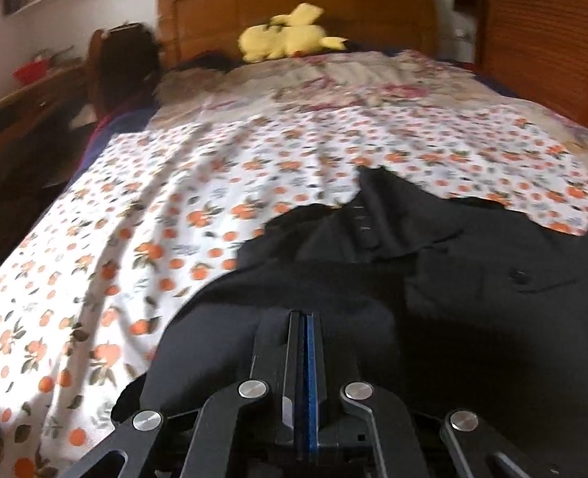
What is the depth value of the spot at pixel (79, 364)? ~29.0 centimeters
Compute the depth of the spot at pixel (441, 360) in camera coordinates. ~27.4 centimeters
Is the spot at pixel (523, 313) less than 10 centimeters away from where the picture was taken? No
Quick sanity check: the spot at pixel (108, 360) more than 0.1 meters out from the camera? Yes
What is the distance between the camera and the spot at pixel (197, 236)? ~46.5 centimeters
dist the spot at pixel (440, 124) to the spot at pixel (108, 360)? ~85.3 centimeters
